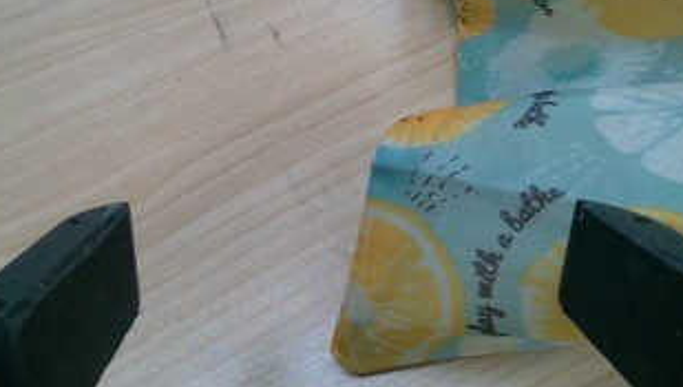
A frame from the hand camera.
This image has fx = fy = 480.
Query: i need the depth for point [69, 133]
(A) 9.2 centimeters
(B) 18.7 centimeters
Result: B
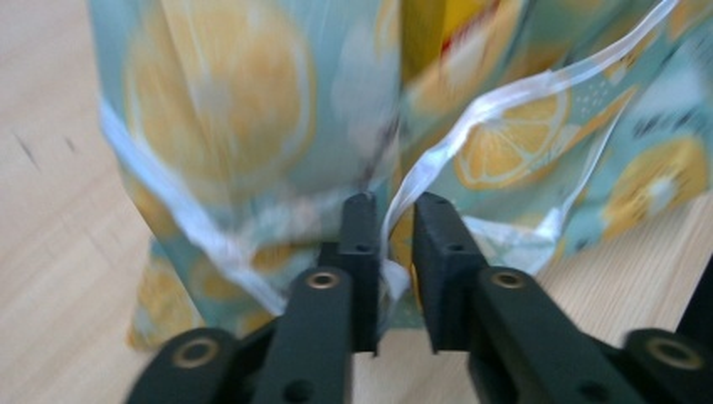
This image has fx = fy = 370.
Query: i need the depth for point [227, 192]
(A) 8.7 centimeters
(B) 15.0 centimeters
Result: A
